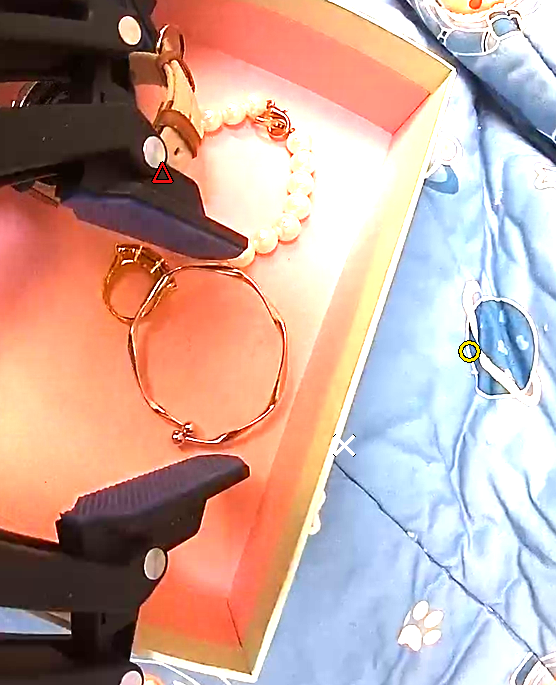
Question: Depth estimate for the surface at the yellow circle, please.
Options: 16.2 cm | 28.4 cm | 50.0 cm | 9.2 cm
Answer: 16.2 cm

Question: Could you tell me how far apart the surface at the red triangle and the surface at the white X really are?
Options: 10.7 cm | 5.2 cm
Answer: 10.7 cm

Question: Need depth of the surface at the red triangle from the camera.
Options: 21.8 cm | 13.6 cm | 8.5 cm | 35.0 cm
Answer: 8.5 cm

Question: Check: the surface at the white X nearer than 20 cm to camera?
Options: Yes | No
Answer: Yes

